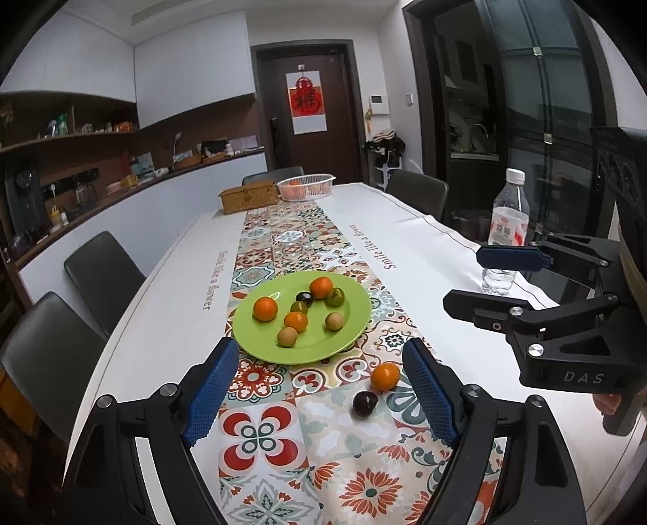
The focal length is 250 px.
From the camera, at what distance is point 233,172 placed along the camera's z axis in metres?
1.780

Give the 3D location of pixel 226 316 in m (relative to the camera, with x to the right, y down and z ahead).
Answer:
(-0.170, 0.075, 0.422)

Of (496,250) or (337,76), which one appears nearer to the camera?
(496,250)

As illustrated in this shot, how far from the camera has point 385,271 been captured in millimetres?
482

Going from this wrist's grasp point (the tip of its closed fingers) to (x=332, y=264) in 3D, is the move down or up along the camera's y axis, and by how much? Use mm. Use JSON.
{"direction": "up", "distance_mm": 56}

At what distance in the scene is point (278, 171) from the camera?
1.314 metres

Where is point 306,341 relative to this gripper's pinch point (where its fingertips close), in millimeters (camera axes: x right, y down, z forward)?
(-19, 61, 211)

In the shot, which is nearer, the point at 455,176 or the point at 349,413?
the point at 349,413

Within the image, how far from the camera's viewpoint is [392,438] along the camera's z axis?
0.685 ft

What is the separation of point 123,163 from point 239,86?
1.236 meters

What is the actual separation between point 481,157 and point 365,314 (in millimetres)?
2417

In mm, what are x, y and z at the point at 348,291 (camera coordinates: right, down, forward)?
(46, 29, 413)

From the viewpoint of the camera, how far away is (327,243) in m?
0.629

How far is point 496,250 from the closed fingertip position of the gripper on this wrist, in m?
0.141

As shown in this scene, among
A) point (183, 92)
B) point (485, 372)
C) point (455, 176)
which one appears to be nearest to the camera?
point (485, 372)

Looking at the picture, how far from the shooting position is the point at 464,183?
1.903 metres

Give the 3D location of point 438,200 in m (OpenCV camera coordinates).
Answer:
(0.370, -0.233, 0.692)

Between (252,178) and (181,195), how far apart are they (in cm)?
89.2

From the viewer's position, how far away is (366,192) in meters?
1.035

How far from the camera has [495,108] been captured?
1.962 metres

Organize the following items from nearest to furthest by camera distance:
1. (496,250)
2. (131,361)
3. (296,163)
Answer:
1. (496,250)
2. (131,361)
3. (296,163)

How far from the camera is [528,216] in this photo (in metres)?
0.280

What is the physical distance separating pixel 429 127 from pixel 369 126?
68.3 centimetres

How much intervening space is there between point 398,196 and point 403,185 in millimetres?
48

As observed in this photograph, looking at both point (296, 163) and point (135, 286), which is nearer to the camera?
point (135, 286)

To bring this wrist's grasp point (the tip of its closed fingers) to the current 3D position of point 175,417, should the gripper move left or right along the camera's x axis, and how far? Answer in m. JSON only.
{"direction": "left", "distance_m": 0.049}

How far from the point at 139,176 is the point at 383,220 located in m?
2.181
